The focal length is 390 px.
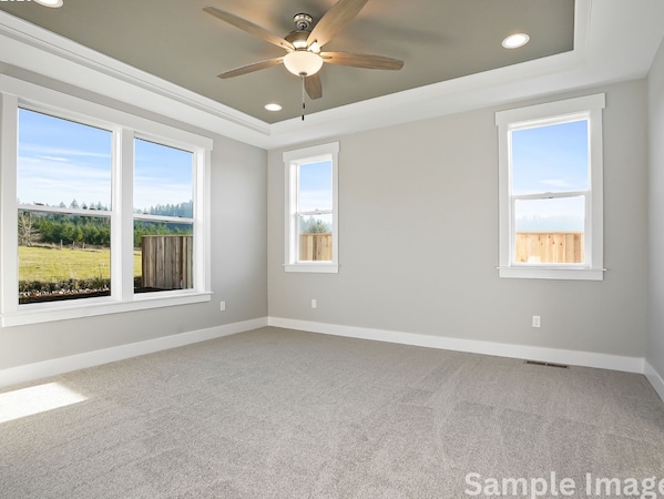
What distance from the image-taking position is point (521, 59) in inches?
134

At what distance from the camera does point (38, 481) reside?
1.86 metres

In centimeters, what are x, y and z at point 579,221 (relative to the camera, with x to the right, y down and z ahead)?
(241, -28, 377)

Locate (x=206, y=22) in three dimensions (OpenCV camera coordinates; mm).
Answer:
(-929, -1684, 2931)

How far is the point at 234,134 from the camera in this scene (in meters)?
5.22

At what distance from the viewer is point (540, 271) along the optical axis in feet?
12.7

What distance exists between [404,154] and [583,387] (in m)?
2.99

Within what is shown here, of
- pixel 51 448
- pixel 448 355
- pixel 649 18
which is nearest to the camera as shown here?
pixel 51 448

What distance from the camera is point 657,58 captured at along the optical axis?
9.78ft

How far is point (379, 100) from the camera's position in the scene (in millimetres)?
4320

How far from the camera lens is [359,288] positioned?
5054 millimetres

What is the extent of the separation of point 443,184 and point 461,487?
328cm

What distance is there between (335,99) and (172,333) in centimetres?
324

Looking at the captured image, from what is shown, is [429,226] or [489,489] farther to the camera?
[429,226]

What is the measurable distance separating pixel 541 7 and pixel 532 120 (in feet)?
4.66

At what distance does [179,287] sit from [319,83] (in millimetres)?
3002

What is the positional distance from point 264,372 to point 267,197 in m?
3.02

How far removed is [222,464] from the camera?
2008 mm

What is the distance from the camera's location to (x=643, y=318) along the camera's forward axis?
3.44m

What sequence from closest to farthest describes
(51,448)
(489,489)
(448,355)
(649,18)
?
(489,489), (51,448), (649,18), (448,355)

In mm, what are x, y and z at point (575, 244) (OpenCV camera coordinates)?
(2389, -49, 3798)

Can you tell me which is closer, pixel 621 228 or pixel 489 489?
pixel 489 489
